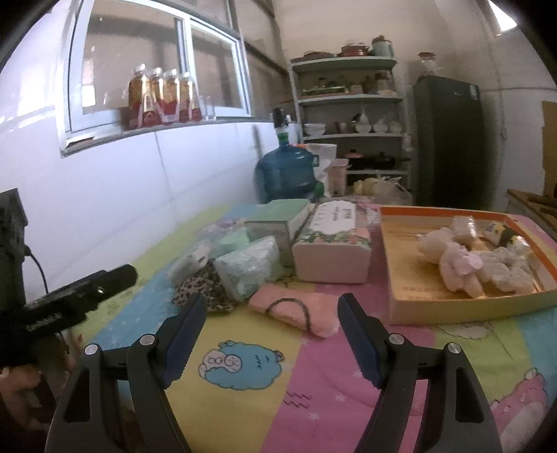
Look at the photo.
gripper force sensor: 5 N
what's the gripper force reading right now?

5 N

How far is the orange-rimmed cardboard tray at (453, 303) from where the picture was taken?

Approx. 0.13 meters.

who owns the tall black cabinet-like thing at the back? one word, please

unknown

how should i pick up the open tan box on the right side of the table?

hold both sides and keep it level

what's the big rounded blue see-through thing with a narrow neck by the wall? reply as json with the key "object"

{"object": "water jug"}

